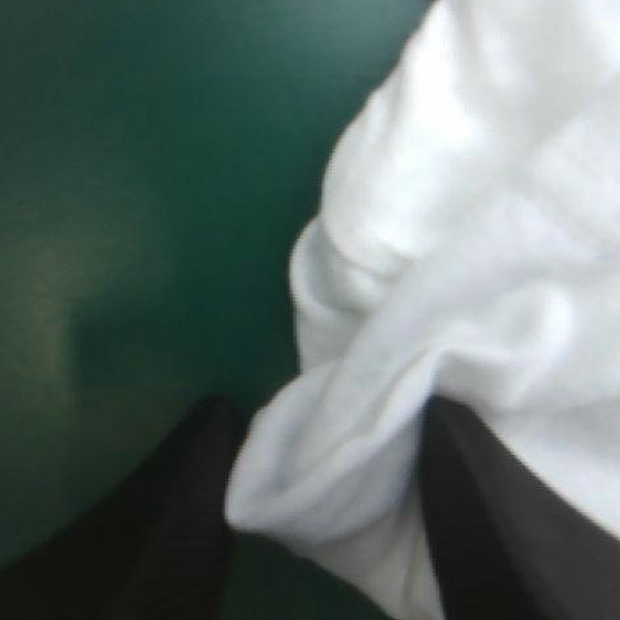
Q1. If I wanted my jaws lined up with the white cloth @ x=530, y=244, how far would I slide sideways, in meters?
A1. 0.032 meters right or so.

